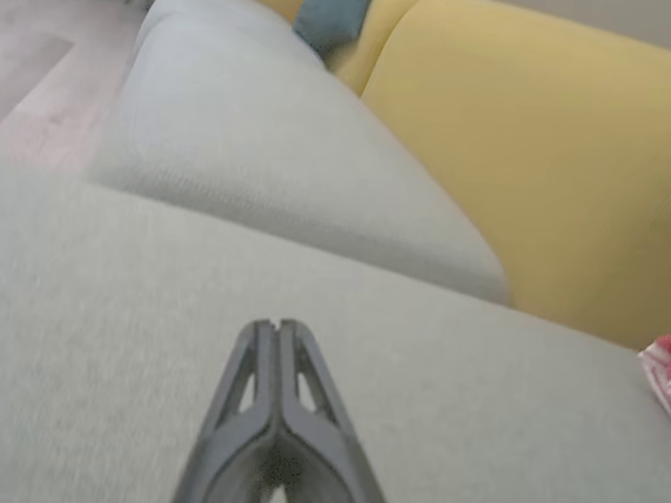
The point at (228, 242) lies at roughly seventeen inches from the camera.
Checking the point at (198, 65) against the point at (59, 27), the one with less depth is the point at (198, 65).
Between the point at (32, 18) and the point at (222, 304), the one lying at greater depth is the point at (32, 18).
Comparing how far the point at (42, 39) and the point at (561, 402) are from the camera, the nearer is the point at (561, 402).
